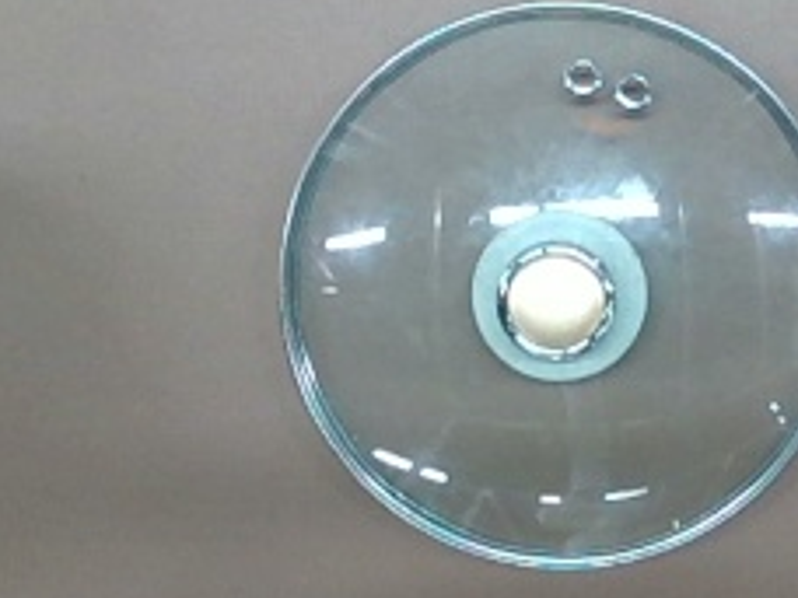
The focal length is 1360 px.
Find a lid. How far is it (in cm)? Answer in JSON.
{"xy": [568, 236], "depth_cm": 53.7}
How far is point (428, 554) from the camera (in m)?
0.589
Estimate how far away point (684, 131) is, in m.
0.562
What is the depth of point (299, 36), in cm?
56.6
